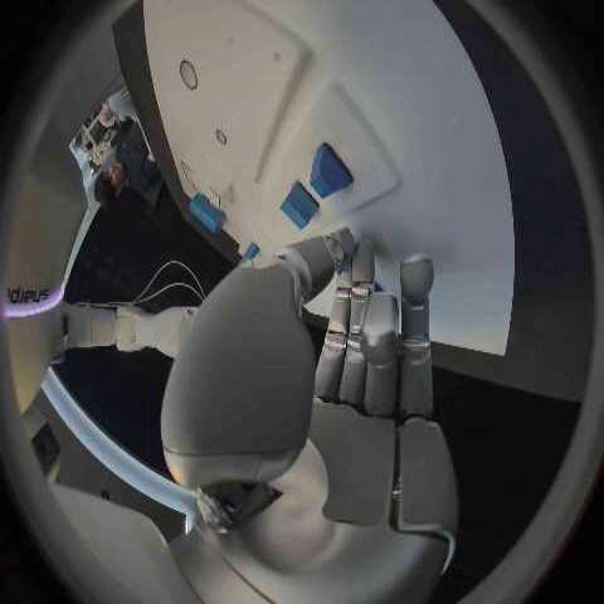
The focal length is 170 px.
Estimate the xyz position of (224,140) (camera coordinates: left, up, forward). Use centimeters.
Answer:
(6.6, 10.8, 10.8)

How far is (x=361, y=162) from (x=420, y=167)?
0.031 meters

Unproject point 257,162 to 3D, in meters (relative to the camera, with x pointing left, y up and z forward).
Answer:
(0.037, 0.088, 0.114)

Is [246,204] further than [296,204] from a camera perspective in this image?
Yes

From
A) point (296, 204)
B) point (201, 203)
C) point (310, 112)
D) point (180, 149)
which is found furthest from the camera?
point (201, 203)

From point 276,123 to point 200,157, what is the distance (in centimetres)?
12.7

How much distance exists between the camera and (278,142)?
0.097 metres

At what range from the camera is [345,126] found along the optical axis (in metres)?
0.065

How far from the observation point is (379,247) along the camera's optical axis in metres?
0.120

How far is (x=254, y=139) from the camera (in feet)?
0.310

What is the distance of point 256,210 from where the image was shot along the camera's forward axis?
0.186m

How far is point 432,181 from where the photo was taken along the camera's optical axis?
2.44 inches

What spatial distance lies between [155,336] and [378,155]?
545 mm

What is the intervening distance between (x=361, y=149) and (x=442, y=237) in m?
0.063

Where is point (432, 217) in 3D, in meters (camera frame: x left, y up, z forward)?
(-0.073, 0.039, 0.075)

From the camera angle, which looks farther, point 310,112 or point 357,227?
point 357,227

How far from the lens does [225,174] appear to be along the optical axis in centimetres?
15.1

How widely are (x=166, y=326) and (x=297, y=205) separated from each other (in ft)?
1.503

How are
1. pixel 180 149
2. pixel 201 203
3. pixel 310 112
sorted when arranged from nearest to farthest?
1. pixel 310 112
2. pixel 180 149
3. pixel 201 203

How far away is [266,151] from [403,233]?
4.21 inches

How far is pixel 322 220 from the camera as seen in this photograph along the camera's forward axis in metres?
0.129

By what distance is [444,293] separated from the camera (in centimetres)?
10.6
